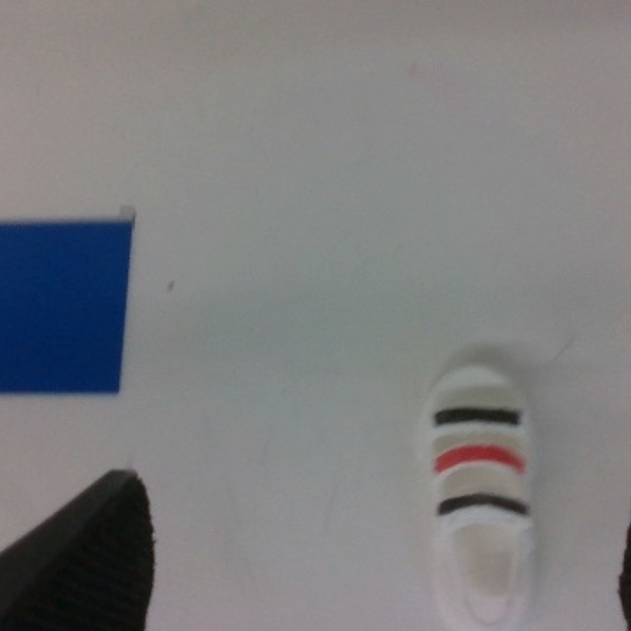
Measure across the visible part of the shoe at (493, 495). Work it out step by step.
Physical size ≈ 4.5 cm
Edges: (433, 498), (530, 494)
Size in the image = √((530 − 433)² + (498 − 494)²) = 97 px
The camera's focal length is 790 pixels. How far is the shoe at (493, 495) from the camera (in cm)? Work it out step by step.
Distance = focal length × physical size / size in the image = 790 × 4.5 / 97 = 36.6 cm
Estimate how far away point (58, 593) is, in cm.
8.6
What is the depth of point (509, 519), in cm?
36.4
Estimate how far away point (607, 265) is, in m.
0.420
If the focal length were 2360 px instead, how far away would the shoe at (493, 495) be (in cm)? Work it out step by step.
Distance = focal length × physical size / size in the image = 2360 × 4.5 / 97 = 109.5 cm
